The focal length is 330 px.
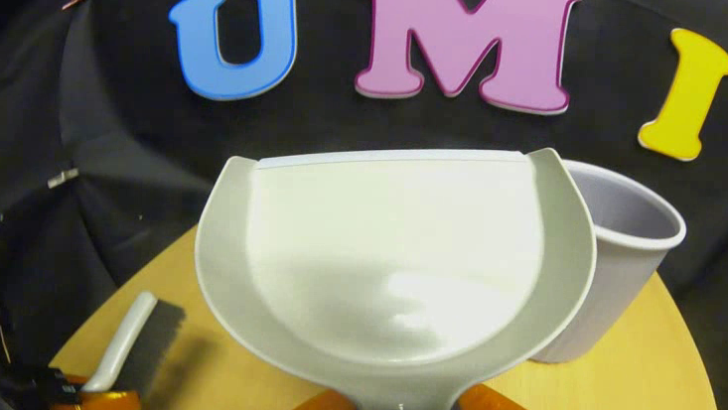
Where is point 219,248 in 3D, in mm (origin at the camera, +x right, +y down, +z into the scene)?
(-74, 23, 149)

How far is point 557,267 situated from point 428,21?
264 mm

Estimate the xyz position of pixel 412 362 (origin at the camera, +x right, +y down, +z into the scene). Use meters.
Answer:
(0.020, 0.080, 0.125)

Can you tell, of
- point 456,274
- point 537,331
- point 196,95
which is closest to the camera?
point 537,331

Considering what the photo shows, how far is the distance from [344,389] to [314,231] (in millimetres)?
93

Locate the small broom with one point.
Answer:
[131, 338]

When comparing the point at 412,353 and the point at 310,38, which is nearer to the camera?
the point at 412,353

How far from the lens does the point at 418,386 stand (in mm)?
103

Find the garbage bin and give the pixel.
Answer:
(619, 257)

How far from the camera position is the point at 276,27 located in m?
0.28

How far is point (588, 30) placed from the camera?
0.20m

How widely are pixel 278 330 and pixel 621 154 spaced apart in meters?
0.39

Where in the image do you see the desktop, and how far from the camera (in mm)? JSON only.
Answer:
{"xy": [643, 387], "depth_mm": 203}

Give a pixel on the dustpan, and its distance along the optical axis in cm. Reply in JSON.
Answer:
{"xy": [393, 257], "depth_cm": 15.5}

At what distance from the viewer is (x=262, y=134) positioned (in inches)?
15.29

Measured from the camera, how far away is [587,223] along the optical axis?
0.12 metres

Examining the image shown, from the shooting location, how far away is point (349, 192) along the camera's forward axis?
17.3cm

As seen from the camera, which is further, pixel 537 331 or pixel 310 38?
pixel 310 38

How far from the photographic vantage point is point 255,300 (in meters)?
0.15

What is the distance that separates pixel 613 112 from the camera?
0.816 feet

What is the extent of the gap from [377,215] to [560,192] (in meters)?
0.10
